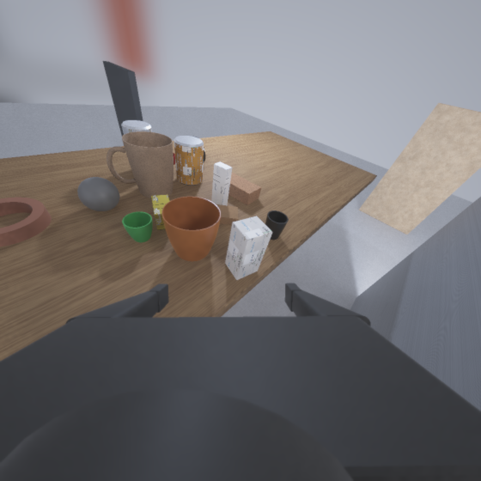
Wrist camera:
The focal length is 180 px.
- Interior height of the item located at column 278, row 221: 0.045 m
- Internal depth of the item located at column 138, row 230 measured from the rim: 0.040 m
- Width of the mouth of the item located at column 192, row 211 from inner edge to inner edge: 0.089 m
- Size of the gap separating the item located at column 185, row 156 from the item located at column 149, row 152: 0.022 m
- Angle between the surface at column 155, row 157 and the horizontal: 88°
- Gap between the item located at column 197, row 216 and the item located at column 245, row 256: 0.024 m
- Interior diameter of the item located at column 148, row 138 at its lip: 0.095 m
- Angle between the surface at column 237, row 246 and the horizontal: 90°
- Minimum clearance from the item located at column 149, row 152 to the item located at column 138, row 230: 0.108 m
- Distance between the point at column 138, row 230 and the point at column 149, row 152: 0.169 m
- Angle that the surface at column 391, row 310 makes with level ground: 90°
